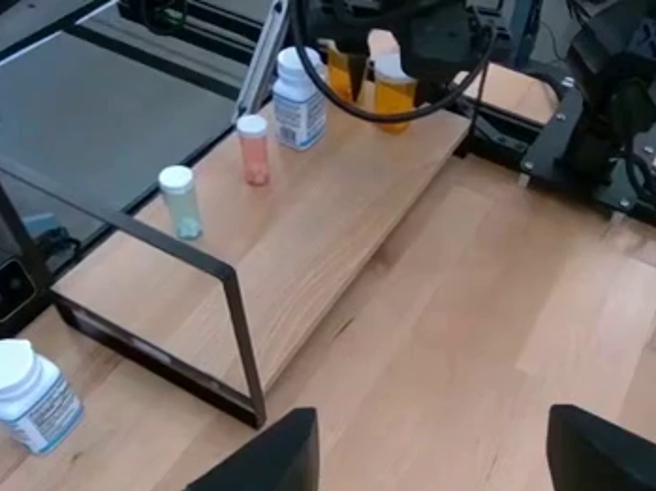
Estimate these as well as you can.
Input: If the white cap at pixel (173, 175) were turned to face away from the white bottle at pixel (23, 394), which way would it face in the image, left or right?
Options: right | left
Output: right
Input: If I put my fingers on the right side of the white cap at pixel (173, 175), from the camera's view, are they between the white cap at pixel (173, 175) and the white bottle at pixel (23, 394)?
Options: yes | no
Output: no
